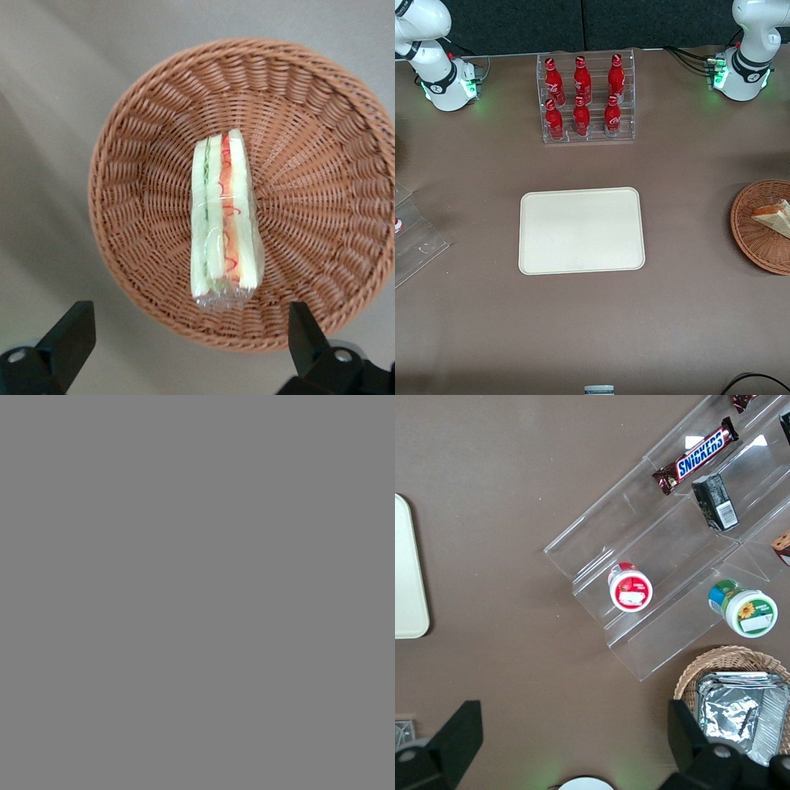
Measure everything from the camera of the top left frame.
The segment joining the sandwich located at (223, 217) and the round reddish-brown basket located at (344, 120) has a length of 14.0 centimetres.
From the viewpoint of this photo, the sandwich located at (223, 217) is 26.9 centimetres away.
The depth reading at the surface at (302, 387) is 8.1 centimetres.
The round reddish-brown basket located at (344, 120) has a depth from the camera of 28.6 centimetres.
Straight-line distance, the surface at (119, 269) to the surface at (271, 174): 18.1 centimetres.
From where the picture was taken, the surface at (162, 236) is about 37.0 centimetres away.
